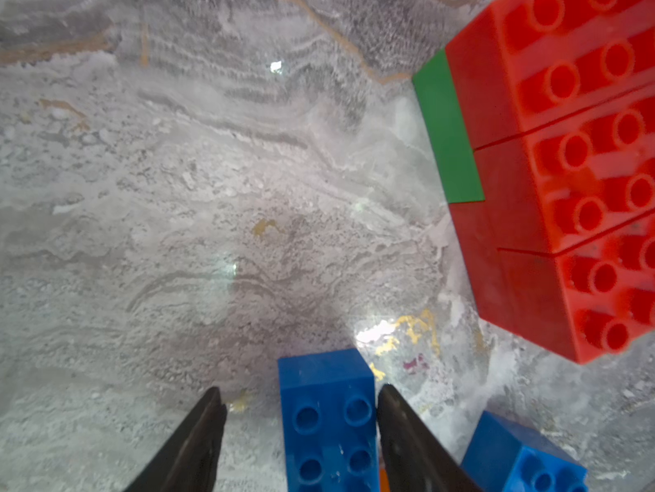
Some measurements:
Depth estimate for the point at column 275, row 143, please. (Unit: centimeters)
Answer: 9.9
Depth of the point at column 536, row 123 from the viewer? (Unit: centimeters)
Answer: 7.7
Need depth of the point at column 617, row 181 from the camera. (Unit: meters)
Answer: 0.082
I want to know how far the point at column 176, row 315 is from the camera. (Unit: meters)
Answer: 0.096
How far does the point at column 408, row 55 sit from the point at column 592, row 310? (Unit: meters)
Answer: 0.098
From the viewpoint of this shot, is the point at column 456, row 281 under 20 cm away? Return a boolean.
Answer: True
